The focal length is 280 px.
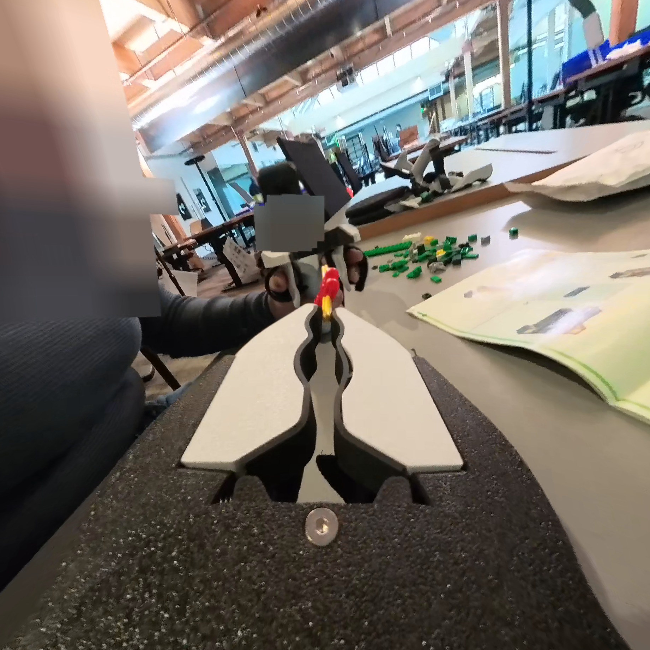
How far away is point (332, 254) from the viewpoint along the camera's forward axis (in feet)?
0.889

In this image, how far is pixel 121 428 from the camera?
0.292 m

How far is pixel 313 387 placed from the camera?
0.857 ft

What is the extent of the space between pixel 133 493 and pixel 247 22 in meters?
6.147

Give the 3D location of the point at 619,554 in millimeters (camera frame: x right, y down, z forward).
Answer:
(112, 87, 106)

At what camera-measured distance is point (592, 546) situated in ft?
0.362

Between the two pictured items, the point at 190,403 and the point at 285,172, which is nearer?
the point at 190,403

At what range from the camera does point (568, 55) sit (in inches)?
168.12

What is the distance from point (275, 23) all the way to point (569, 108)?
389.4 cm

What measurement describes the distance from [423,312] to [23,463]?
0.362 metres

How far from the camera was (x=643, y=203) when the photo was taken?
35.0cm

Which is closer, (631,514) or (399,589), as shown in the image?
(399,589)

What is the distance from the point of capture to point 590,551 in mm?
109

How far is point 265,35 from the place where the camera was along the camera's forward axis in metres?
3.952

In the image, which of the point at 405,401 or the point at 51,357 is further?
the point at 51,357

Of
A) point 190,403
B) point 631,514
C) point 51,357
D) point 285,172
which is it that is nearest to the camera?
point 190,403

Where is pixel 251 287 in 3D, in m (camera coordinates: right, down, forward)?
(-0.897, -0.446, 3.494)

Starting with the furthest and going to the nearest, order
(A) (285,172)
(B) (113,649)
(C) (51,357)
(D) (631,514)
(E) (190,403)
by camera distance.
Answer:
(A) (285,172) → (C) (51,357) → (D) (631,514) → (E) (190,403) → (B) (113,649)

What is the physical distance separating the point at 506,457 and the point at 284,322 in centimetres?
8.1

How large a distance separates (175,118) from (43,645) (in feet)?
22.014

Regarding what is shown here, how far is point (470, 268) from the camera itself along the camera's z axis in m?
0.361

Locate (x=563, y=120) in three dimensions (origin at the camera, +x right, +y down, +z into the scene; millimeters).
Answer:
(3050, -2600, 3689)

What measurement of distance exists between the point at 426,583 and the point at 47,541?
1.004 ft
